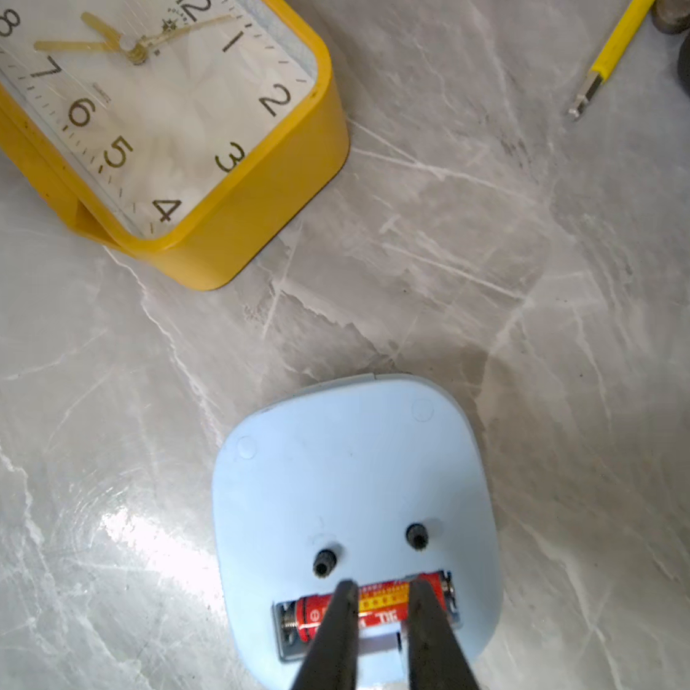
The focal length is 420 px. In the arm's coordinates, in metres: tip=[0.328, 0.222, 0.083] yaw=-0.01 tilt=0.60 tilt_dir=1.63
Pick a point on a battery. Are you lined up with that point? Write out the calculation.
Battery: at (383, 600)
Where the gripper would land if it went straight down: (387, 557)
Gap right in the image: about -0.001 m
Gap up in the image: about -0.012 m
Image right, in the arm's axes = (cos(yaw), sin(yaw)) = (cos(-0.01), sin(-0.01)) = (1.000, -0.010)
Image up, in the arm's axes = (-sin(yaw), cos(yaw)) = (0.010, 1.000)
Move = gap right * image right + gap up * image up = -0.001 * (1.000, -0.010) + (-0.012) * (0.010, 1.000) = (-0.001, -0.012) m
Goal = tip + move = (0.328, 0.222) + (-0.001, -0.012) = (0.327, 0.210) m
Length of the move = sqrt((-0.001)^2 + (-0.012)^2) = 0.012 m
Lined up (within 0.02 m)? 0.012 < 0.02, so yes
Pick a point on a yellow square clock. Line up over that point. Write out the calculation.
Yellow square clock: at (162, 113)
Where the gripper would land if it went straight down: (387, 557)
Gap right in the image: about -0.086 m
Gap up in the image: about 0.147 m
Image right, in the arm's axes = (cos(yaw), sin(yaw)) = (cos(-0.01), sin(-0.01)) = (1.000, -0.010)
Image up, in the arm's axes = (-sin(yaw), cos(yaw)) = (0.010, 1.000)
Move = gap right * image right + gap up * image up = -0.086 * (1.000, -0.010) + 0.147 * (0.010, 1.000) = (-0.085, 0.148) m
Goal = tip + move = (0.328, 0.222) + (-0.085, 0.148) = (0.243, 0.370) m
Length of the move = sqrt((-0.085)^2 + 0.148^2) = 0.171 m
Lined up to begin with (within 0.02 m)? 0.171 >= 0.02, so no
